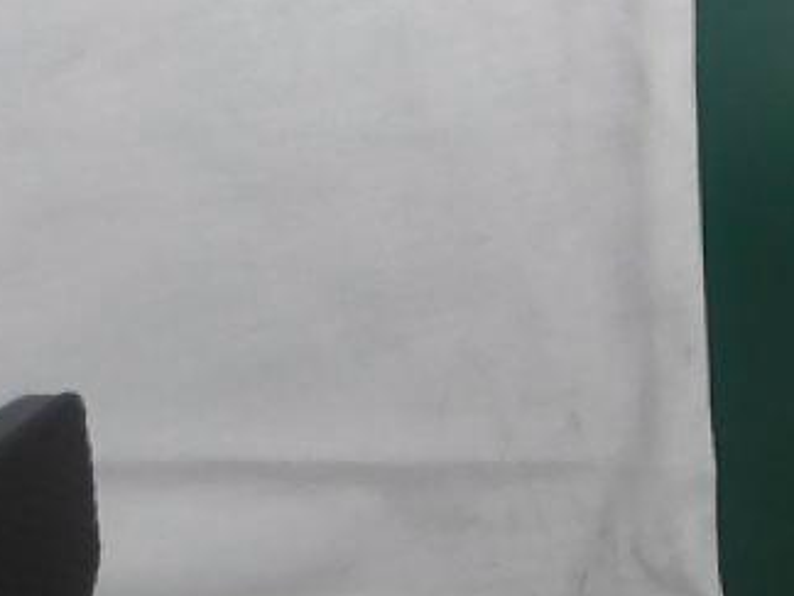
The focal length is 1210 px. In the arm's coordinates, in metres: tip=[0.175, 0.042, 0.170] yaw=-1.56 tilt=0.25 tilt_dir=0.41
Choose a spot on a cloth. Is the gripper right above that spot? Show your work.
Cloth: at (224, 52)
Where the gripper would land: (589, 274)
Error right in the picture ≈ -0.067 m
Error up in the picture ≈ 0.039 m
Picture right, in the arm's axes = (cos(yaw), sin(yaw)) = (cos(-1.56), sin(-1.56)) = (0.011, -1.000)
Picture up, in the arm's axes = (-sin(yaw), cos(yaw)) = (1.000, 0.011)
Move = error right * picture right + error up * picture up = -0.067 * (0.011, -1.000) + 0.039 * (1.000, 0.011) = (0.038, 0.067) m
Target = tip + move = (0.175, 0.042) + (0.038, 0.067) = (0.213, 0.109) m
Length of the move = sqrt(0.038^2 + 0.067^2) = 0.077 m
Lined up (within 0.02 m)? 0.077 >= 0.02, so no
